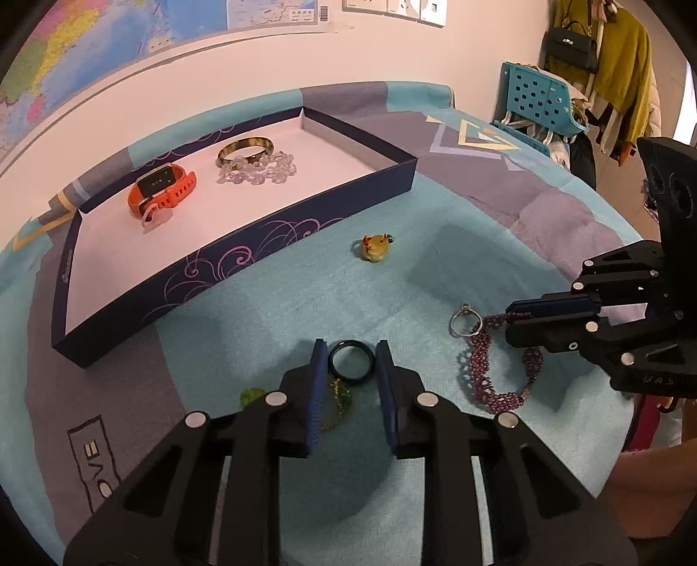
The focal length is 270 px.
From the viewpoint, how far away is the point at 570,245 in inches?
7.41

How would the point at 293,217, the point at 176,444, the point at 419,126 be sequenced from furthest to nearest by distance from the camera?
the point at 419,126 > the point at 293,217 > the point at 176,444

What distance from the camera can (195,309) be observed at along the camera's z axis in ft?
0.458

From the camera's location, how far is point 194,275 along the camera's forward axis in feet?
0.441

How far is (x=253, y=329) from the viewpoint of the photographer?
135 millimetres

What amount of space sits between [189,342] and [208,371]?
0.072ft

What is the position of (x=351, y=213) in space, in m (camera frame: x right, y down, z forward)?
(0.001, -0.050, 0.192)

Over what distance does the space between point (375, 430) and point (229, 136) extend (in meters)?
0.308

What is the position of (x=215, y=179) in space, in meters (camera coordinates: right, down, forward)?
(-0.129, -0.099, 0.222)

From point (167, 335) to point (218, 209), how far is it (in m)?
0.111

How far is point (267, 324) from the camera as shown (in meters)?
0.137

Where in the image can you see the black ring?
[350,360]

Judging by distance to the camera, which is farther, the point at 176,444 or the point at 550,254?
the point at 550,254

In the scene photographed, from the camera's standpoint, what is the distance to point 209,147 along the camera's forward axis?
0.240m

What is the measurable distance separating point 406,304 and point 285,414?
0.094 m

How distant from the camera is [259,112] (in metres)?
0.298

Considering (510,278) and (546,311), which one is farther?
(510,278)

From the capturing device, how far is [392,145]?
209mm
